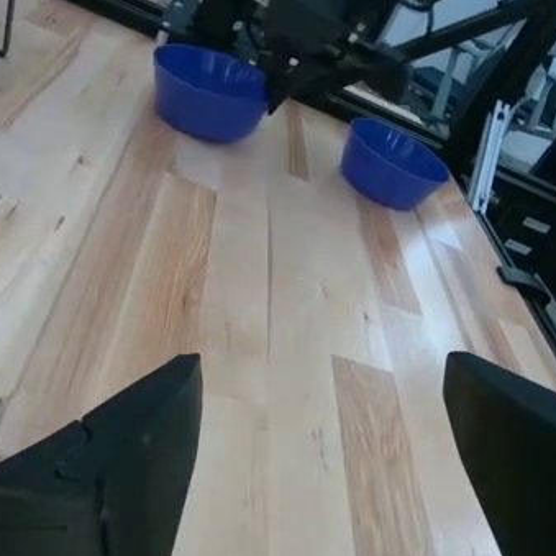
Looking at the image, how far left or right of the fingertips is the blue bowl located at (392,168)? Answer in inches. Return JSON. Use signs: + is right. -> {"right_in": 3.9}
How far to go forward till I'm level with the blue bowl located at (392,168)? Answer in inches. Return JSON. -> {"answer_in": 17.2}
